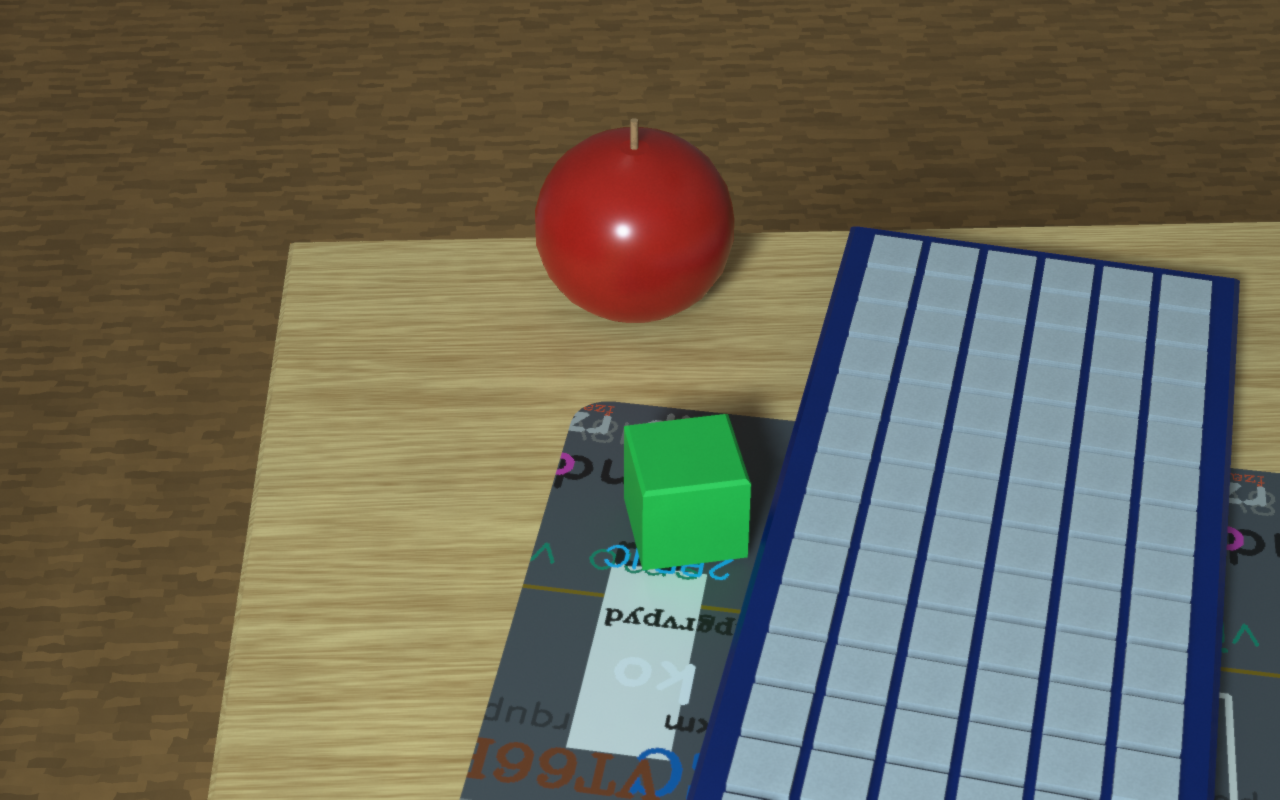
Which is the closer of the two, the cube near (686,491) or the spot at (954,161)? The cube near (686,491).
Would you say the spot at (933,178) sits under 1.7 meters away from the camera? No.
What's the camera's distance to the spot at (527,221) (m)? 2.20 meters.
